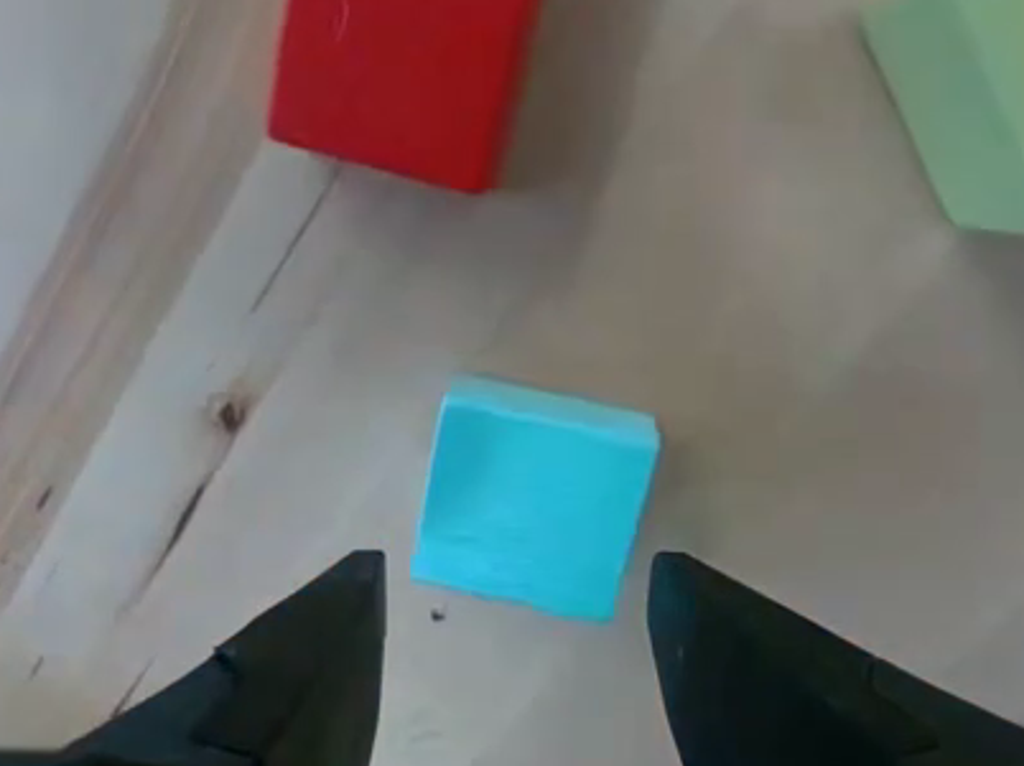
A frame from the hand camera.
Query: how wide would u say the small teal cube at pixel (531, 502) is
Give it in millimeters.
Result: Somewhere near 28 millimeters.
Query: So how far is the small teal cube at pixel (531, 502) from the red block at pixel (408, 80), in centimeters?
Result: ~5.3 centimeters
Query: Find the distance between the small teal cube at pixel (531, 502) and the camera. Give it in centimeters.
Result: Roughly 10.6 centimeters from the viewpoint.
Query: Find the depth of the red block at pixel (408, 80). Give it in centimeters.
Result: It's roughly 9.4 centimeters from the lens.
